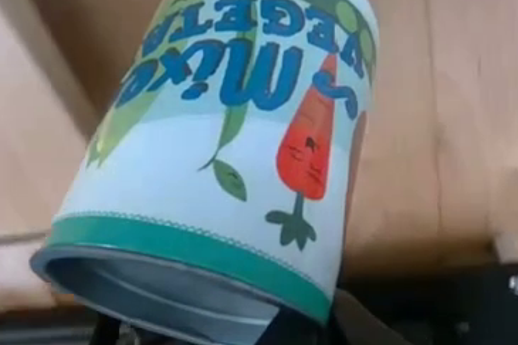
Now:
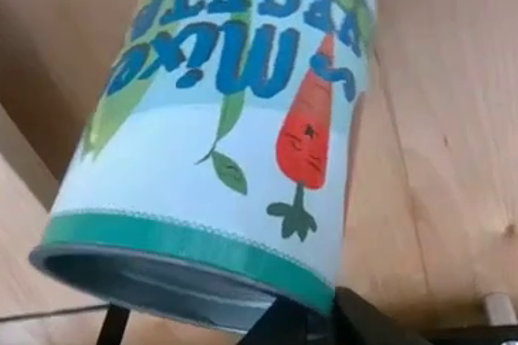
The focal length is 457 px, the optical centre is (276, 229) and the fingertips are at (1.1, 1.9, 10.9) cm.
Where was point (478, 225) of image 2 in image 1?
[500, 159]
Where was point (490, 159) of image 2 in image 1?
out of view
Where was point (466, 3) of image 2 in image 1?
out of view
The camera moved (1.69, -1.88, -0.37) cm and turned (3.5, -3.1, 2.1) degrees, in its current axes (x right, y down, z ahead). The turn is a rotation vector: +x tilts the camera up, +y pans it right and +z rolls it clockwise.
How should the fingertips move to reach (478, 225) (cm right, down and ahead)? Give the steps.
Same point in image 1: (500, 159)
Lens distortion: small
With the camera's turn undone = (500, 159) rotated by (-3.5, 3.1, -2.1) degrees = (527, 177)
Shift in x = 527 − 478 = 49 px
Pixels from centre = 527 − 276 = 251 px
Depth = (focal length × move right − pixels from centre × move ahead) ÷ shift = (457 × 1.69 − 251 × (-0.37)) ÷ 49 = (772.33 − (-92.87)) ÷ 49 = 865.2 ÷ 49 = 17.7 cm
Right of the camera = (x − centre x) × depth ÷ focal length = (478 − 276) × 17.7 ÷ 457 = 7.8 cm
Down from the camera = (y − centre y) × depth ÷ focal length = (225 − 229) × 17.7 ÷ 457 = -0.2 cm
Offset = (right, down, depth) − fingertips = (7.8, -0.2, 17.7) − (1.1, 1.9, 10.9) = (6.7, -2.1, 6.8) cm
Is that point where the fingertips would close? no
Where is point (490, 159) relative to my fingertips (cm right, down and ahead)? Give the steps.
Same point in image 1: out of view, so can't triangulate
Estimated depth ≈ 16.0 cm
Right of the camera = (x − centre x) × depth ÷ focal length = (490 − 276) × 16.0 ÷ 457 = 7.5 cm
Down from the camera = (y − centre y) × depth ÷ focal length = (159 − 229) × 16.0 ÷ 457 = -2.5 cm
Offset = (right, down, depth) − fingertips = (7.5, -2.5, 16.0) − (1.1, 1.9, 10.9) = (6.4, -4.4, 5.1) cm
Is that point where the fingertips would close? no
